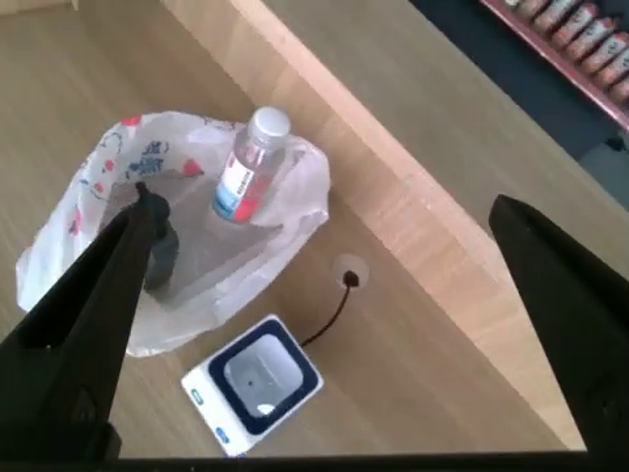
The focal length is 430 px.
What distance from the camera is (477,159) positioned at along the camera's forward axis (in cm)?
42.9

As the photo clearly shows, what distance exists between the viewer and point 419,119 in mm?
416

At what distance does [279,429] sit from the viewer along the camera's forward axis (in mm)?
467

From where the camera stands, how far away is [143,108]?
0.57 meters

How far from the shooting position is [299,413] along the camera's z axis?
0.48 m

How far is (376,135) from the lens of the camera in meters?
0.39

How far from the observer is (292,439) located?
46.8 cm

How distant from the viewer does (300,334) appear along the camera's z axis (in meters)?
0.53
